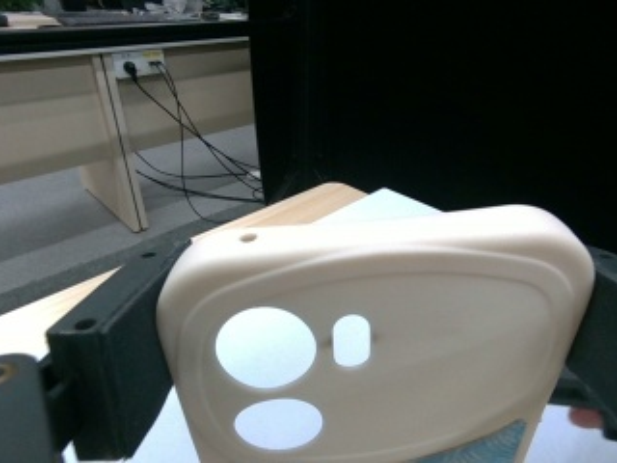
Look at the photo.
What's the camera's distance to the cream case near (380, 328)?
It's about 8.0 cm away.

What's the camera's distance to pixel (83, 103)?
It's about 140.2 cm away.

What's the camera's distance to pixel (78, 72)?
It's about 135.2 cm away.

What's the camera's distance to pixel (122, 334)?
It's about 6.9 cm away.

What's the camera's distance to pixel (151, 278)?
It's about 8.0 cm away.

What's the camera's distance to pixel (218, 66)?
It's about 164.5 cm away.

